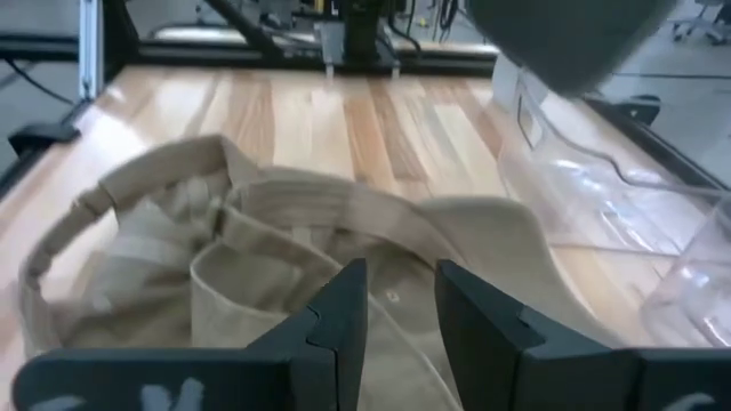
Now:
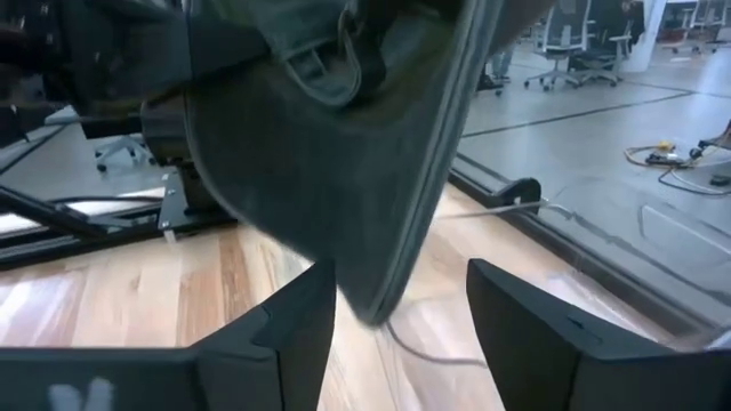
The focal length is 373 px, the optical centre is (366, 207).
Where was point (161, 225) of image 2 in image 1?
[326, 60]
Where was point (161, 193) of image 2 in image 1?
[311, 39]
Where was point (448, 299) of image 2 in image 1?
[557, 166]
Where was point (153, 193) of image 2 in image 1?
[304, 38]
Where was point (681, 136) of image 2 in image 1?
out of view
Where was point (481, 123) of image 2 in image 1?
hidden
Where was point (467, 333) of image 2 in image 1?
[570, 189]
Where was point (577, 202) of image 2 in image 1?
hidden
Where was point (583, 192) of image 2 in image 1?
hidden
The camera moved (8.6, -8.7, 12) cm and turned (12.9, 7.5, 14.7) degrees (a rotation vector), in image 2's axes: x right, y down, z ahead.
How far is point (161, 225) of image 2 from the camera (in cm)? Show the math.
Same point in image 1: (326, 60)
Lens distortion: small
Corrected for the turn = (326, 60) rotated by (-12.9, -7.5, -14.7) degrees = (255, 167)
Disparity in x = 255 - 161 = 94 px
Pixels from centre = 255 - 366 = -111 px
Depth = (focal length * move right - pixels from centre * move ahead) / disparity = (373 * 8.6 - (-111) * 12) / 94 = (3207.8 - (-1332)) / 94 = 4539.8 / 94 = 48.3 cm
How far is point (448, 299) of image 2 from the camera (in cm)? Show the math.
Same point in image 1: (557, 166)
Lens distortion: small
Corrected for the turn = (557, 166) rotated by (-12.9, -7.5, -14.7) degrees = (492, 211)
Disparity in y = 211 - 299 = -88 px
Pixels from centre = 211 - 207 = 4 px
Depth = (focal length * move down - pixels from centre * move ahead) / disparity = (373 * (-8.7) - 4 * 12) / (-88) = (-3245.1 - 48) / (-88) = -3293.1 / (-88) = 37.4 cm
